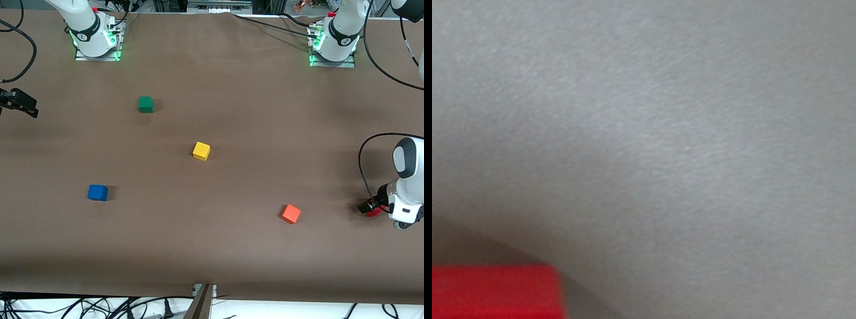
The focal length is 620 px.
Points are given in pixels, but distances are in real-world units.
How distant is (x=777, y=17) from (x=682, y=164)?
46mm

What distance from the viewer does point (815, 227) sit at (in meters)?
0.185

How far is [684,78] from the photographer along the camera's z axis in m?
0.177

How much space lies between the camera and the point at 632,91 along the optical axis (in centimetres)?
17.5

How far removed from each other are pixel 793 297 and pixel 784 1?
0.082 meters

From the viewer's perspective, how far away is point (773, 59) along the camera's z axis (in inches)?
7.14

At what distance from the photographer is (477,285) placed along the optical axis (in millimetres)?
145

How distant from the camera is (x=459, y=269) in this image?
163 mm

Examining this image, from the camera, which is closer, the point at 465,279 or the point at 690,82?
the point at 465,279

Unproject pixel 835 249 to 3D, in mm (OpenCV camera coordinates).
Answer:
(54, 26, 186)

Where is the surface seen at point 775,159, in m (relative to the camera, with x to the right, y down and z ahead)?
(0.036, 0.001, 0.182)

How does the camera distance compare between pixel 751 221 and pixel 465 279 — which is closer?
pixel 465 279

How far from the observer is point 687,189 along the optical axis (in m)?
0.178

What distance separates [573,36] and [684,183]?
0.050 meters

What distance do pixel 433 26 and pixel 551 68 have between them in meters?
0.034

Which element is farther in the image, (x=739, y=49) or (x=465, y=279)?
(x=739, y=49)

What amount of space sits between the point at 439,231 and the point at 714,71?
8.7cm

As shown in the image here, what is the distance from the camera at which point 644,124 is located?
175 mm

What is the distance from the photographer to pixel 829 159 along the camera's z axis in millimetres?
185

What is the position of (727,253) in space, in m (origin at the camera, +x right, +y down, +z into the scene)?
(0.023, 0.027, 0.181)

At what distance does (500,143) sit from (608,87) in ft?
0.109
